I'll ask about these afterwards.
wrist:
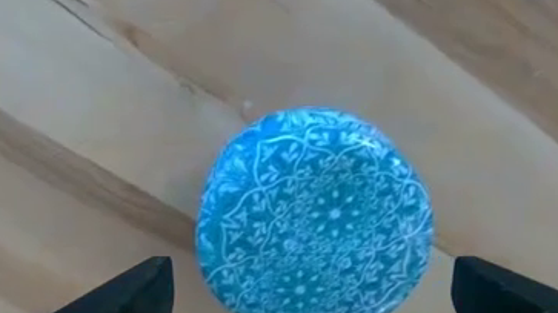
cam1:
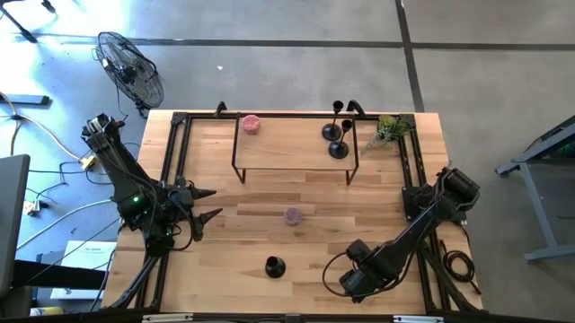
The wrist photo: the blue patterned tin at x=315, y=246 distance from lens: 126 millimetres
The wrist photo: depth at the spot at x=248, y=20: 150 millimetres
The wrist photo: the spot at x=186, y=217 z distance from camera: 170 millimetres
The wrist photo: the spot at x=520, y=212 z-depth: 177 millimetres
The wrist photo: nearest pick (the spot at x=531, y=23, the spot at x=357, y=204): The spot at x=357, y=204
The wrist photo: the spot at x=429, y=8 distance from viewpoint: 152 millimetres
